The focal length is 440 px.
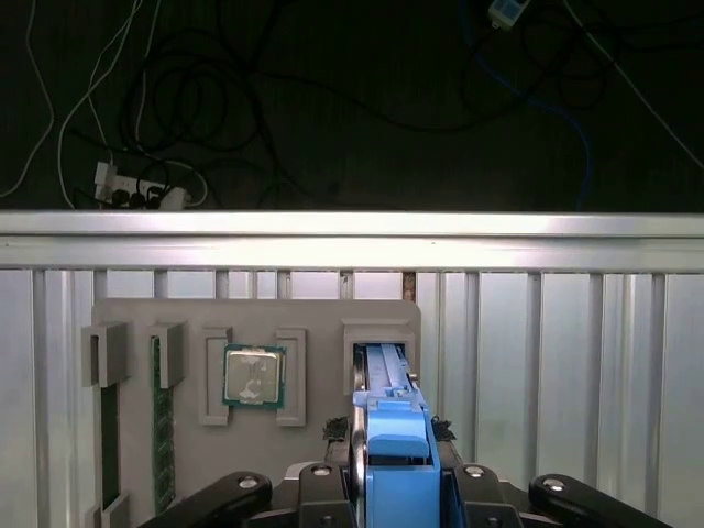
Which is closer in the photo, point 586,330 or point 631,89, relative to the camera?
point 586,330

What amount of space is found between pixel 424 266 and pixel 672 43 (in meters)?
1.24

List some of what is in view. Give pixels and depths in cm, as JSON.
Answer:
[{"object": "processor chip", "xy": [252, 376], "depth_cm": 26.0}, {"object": "disk", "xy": [394, 466], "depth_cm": 12.4}, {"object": "grey fixture", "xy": [329, 319], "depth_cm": 27.0}]

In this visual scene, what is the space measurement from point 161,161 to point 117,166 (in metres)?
0.12

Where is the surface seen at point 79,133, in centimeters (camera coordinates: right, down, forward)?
(-70.2, -35.0, 111.0)

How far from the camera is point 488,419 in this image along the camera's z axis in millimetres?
280

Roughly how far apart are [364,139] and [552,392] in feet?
2.99

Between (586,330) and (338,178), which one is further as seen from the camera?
(338,178)

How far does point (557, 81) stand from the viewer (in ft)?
3.55

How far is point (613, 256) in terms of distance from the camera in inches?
10.83

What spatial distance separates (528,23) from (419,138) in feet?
1.28

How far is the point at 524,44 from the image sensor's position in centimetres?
107.5

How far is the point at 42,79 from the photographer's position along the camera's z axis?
3.646ft

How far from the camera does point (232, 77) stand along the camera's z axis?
108.8 cm

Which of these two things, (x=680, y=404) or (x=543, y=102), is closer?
(x=680, y=404)

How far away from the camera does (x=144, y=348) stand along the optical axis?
0.885 feet

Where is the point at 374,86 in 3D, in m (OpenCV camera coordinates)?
(0.056, -0.457, 1.082)

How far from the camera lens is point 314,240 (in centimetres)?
27.7
